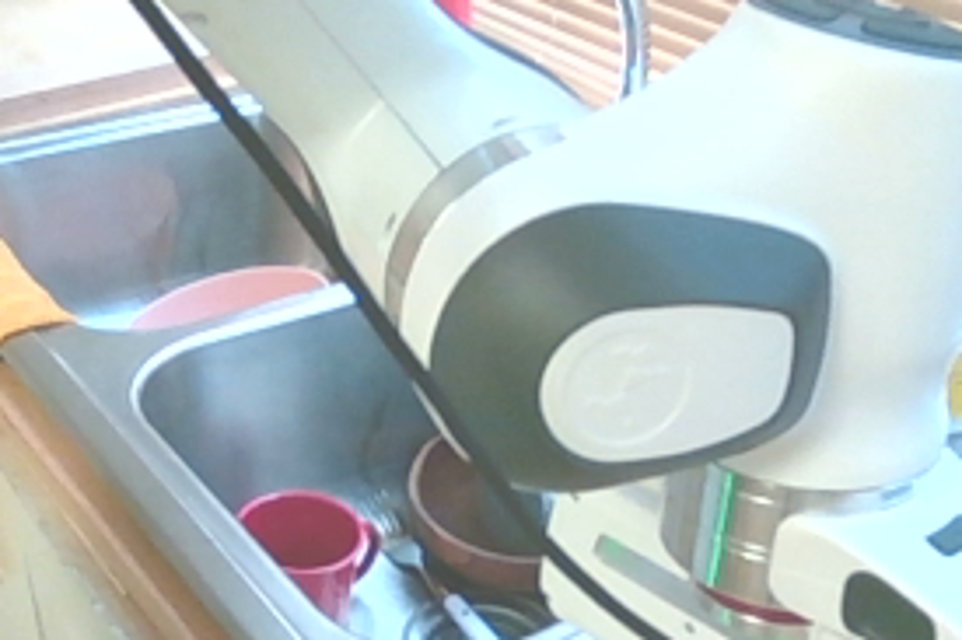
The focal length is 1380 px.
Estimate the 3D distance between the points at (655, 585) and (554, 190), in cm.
19.9
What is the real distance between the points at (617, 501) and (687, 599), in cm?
4.4
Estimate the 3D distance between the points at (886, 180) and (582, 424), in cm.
10.2
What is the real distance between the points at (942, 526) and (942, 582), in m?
0.025
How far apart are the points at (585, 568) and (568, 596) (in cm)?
1.9
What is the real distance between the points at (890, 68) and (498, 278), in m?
0.113
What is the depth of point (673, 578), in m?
0.503
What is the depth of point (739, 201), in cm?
35.8
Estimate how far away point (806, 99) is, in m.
0.355
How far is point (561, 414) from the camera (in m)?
0.359
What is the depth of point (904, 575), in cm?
40.7
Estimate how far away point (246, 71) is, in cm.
41.7
